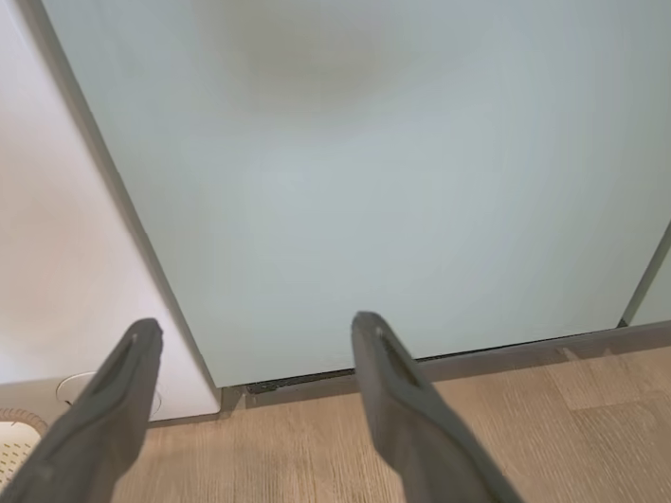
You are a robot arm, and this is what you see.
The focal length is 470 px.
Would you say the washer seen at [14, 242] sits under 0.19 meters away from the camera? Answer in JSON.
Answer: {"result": false}
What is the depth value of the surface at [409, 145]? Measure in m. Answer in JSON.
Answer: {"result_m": 0.325}
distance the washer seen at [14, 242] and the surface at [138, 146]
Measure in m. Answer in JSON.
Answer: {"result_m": 0.133}
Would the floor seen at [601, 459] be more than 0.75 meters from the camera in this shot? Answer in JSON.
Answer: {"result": false}
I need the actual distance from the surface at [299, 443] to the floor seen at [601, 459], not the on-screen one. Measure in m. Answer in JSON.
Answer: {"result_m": 0.314}
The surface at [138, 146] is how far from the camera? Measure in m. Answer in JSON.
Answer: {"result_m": 0.286}
